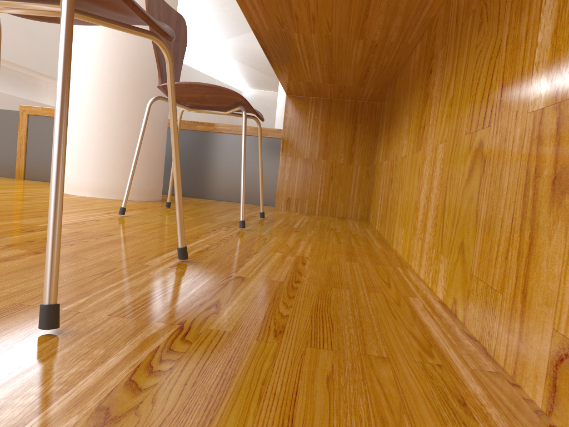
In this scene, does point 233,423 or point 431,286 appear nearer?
point 233,423

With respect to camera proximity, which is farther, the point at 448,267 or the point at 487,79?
the point at 448,267

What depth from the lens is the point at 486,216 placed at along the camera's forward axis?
1.93 ft

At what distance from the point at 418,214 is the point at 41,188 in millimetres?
1837

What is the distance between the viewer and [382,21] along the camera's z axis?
3.82 feet

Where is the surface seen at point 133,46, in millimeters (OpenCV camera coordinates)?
(-613, -676, 2003)

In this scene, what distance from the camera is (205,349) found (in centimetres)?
45

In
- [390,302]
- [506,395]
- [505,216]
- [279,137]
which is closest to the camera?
[506,395]

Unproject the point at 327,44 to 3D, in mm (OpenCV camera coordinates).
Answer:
(123, -483, 1407)

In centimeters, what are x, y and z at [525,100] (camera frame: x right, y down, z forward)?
(25, -12, 50)

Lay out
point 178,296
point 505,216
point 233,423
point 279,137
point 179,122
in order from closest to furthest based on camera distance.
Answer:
1. point 233,423
2. point 505,216
3. point 178,296
4. point 179,122
5. point 279,137

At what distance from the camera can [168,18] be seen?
163cm

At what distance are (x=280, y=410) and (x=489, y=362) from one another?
0.26m

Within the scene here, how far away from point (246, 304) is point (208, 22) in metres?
8.00

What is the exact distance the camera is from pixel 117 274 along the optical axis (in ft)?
2.32

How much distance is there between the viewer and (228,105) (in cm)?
153

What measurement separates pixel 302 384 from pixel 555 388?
0.64 feet

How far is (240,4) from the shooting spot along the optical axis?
3.76 feet

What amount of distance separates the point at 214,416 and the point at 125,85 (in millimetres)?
1895

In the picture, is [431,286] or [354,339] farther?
[431,286]

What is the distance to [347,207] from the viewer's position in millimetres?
2348

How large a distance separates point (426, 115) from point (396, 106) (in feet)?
2.04

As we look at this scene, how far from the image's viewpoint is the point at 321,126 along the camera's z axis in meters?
2.33
